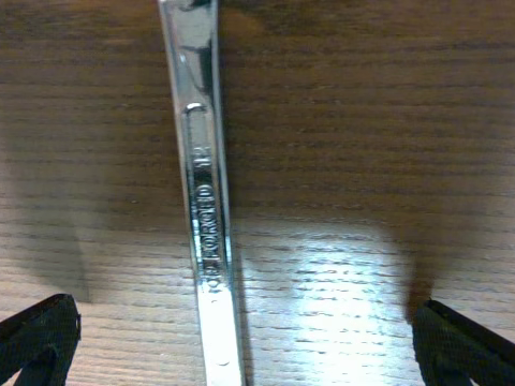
The left/right gap between the gripper fingers and the silver wrench measures 0.011 m to the left.
The silver wrench lies ahead of the gripper tips, along the gripper axis, by 0.010 m.
